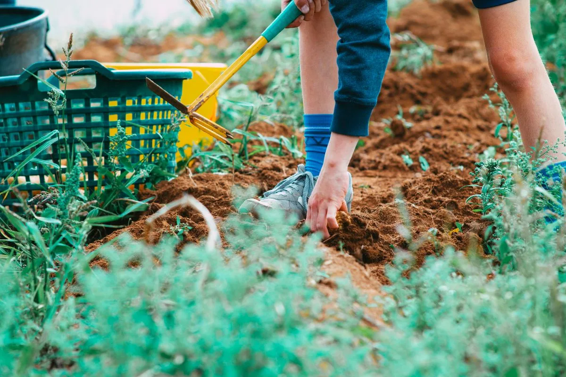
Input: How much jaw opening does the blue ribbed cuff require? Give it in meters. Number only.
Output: 0.07
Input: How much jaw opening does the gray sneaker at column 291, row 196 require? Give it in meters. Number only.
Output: 0.09
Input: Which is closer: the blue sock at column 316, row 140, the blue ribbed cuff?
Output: blue ribbed cuff
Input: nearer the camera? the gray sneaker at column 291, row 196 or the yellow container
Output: gray sneaker
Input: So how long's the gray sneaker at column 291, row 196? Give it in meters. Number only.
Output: 0.25
